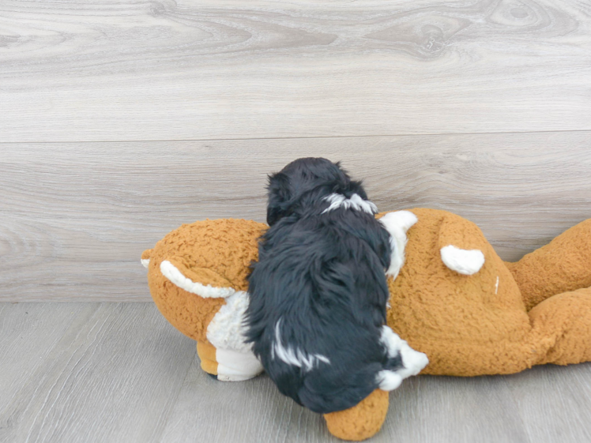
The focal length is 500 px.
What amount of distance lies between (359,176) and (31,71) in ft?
2.01

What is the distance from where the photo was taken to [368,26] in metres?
0.83

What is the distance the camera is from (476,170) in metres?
0.87

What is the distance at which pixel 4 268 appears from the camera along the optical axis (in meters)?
1.07

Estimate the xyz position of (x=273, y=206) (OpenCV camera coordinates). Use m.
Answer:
(-0.03, -0.02, 0.71)

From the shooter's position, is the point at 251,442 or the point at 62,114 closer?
the point at 251,442

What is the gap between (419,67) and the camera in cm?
83

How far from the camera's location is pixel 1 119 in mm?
948

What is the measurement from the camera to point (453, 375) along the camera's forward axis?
735 mm

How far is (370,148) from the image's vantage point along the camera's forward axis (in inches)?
34.5

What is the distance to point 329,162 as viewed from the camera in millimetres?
719

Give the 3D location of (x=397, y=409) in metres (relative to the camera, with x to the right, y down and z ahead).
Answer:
(0.14, 0.27, 0.69)

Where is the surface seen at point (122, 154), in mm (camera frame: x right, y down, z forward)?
(-316, -123, 936)

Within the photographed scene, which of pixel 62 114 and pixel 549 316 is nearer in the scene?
pixel 549 316

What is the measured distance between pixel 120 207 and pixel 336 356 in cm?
57

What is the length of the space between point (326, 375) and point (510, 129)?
546 mm

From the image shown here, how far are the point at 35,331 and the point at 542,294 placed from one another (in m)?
0.94

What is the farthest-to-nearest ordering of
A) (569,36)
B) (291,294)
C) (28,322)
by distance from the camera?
(28,322) > (569,36) > (291,294)

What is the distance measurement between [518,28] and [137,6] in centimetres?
64

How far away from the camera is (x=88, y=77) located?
2.97 feet

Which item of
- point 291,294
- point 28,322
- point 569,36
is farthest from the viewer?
point 28,322

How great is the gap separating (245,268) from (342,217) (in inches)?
6.3
